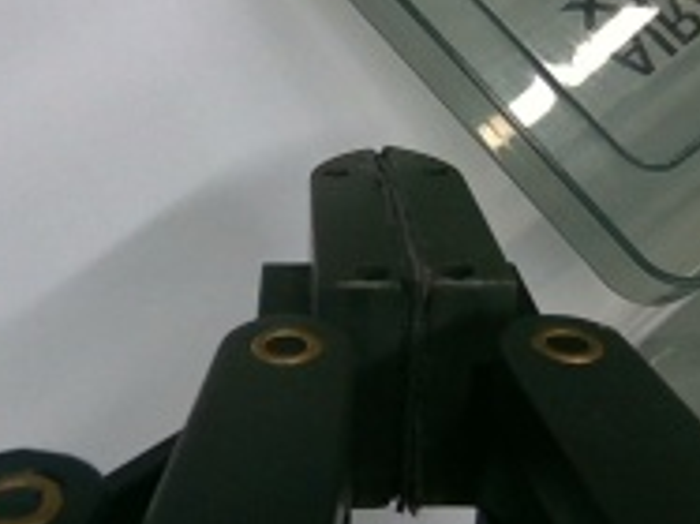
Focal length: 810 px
real distance the surface at [222, 432] to the surface at [379, 110]:
7.1 cm
real distance the surface at [690, 110] to the surface at [454, 151]:
3.3 cm
real distance the surface at [495, 46] to the surface at [256, 76]:
3.6 cm
